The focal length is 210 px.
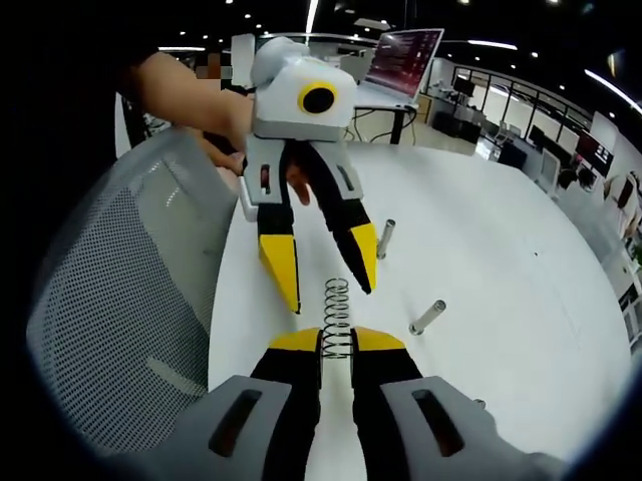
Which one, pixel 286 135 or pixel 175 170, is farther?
pixel 175 170

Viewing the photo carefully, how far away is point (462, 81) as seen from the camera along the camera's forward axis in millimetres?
3030

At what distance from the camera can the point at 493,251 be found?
0.980 ft

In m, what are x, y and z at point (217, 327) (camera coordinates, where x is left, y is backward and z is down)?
(0.119, -0.188, 0.097)

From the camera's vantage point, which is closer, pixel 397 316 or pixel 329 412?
pixel 329 412

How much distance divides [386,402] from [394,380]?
0.046 ft

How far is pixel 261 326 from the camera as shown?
0.20 m

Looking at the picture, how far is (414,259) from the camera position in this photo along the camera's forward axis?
278 millimetres

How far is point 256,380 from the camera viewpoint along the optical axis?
0.187 feet

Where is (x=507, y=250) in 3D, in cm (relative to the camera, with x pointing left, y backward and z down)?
(-34.2, -30.4, 2.7)

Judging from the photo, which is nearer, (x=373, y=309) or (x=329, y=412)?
(x=329, y=412)

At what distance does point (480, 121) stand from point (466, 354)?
6010 mm

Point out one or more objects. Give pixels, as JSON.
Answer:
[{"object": "spring", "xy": [338, 315]}]

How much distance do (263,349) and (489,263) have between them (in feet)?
1.15

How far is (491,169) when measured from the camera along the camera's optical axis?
2.033 ft

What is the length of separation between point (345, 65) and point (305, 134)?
5855mm

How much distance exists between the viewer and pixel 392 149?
584 mm

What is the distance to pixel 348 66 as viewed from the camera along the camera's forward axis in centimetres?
415.7
